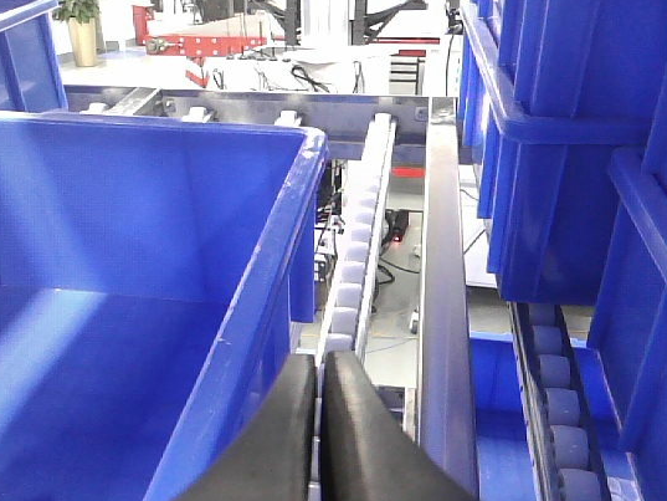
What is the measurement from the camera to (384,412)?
9.5 cm

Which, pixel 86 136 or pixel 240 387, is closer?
pixel 240 387

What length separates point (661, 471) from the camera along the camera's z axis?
36.4 cm

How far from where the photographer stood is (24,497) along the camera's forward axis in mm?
379

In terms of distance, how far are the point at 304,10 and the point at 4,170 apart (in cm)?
174.7

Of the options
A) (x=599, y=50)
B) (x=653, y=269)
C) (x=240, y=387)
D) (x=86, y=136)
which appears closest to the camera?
(x=240, y=387)

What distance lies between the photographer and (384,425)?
89mm

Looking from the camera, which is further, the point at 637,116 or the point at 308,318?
the point at 308,318

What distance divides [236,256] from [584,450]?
11.77 inches

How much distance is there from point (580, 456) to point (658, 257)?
157 millimetres

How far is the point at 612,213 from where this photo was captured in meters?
0.474

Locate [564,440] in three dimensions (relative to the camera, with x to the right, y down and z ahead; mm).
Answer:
(159, 131, 433)

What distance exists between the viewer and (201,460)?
0.217 metres

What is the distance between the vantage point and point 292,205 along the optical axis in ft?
1.219

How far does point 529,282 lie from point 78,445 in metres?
0.369

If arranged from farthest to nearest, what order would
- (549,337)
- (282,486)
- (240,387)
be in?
(549,337) > (240,387) > (282,486)

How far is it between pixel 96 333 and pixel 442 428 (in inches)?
11.62

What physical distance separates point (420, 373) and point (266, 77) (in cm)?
82.5

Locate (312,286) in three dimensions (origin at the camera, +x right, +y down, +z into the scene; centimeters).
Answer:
(-1.7, 3.0, 50.2)

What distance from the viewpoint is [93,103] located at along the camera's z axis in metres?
0.962

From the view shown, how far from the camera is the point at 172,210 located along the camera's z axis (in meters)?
0.504

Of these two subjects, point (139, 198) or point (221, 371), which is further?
point (139, 198)

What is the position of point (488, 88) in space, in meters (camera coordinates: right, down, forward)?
(0.133, -0.138, 0.530)
